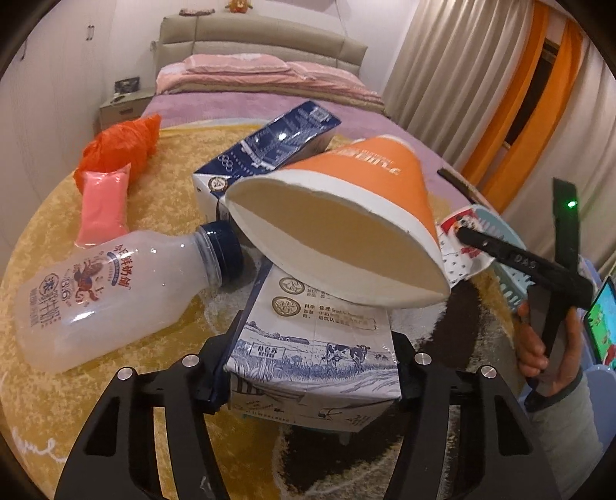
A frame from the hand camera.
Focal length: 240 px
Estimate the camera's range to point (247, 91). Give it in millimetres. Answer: about 1147 mm
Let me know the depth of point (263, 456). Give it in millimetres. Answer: about 91 mm
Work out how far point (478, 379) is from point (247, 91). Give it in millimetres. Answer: about 1564 mm
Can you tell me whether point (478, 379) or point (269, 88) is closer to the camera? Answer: point (478, 379)
